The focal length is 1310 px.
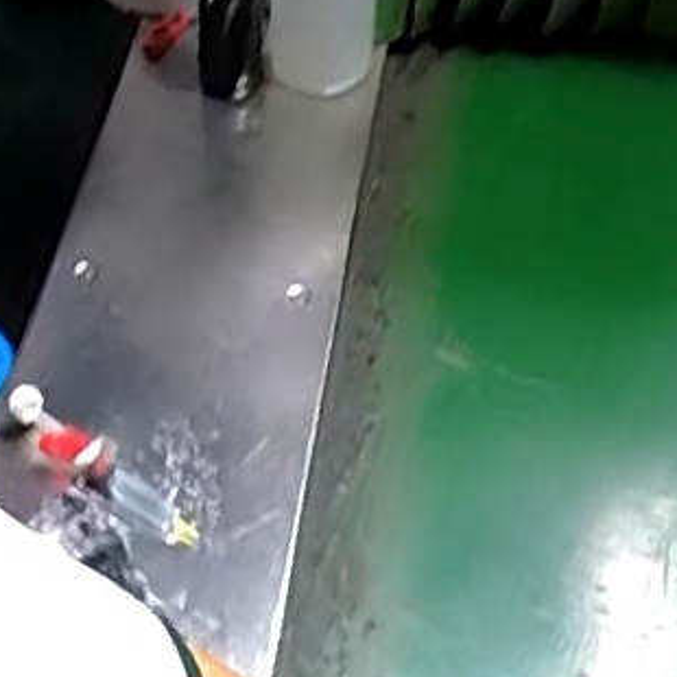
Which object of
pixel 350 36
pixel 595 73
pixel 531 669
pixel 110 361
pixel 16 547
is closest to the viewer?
pixel 16 547

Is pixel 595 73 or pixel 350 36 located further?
pixel 595 73

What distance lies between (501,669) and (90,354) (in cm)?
41.6

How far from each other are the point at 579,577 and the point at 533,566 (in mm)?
41

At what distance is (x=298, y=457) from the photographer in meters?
0.994

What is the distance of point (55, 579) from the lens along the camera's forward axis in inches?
13.90

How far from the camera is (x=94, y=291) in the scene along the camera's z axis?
1086 millimetres

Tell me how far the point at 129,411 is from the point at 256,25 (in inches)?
16.03

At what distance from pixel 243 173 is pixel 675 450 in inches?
18.55

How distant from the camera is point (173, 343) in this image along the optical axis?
1025 mm

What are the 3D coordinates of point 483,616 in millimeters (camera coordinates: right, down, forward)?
(102, 195, 911)

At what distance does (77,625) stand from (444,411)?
0.794m

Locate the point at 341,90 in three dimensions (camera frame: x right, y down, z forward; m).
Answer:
(0.002, -0.226, 1.220)

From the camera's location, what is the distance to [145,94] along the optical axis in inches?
49.26

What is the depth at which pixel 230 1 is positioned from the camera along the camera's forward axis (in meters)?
1.188

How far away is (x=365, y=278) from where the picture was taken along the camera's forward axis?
1.133m

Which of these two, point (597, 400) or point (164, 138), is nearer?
point (597, 400)

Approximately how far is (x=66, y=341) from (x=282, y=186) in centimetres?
28.2

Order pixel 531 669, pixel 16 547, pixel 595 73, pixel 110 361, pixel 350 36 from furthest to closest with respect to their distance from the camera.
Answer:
pixel 595 73 → pixel 350 36 → pixel 110 361 → pixel 531 669 → pixel 16 547

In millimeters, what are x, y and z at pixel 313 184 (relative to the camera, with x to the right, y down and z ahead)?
(-24, -142, 1229)

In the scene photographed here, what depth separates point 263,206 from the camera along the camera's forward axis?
123.5 centimetres

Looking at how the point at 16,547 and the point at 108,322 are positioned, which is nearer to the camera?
the point at 16,547

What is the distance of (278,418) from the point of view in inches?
39.83
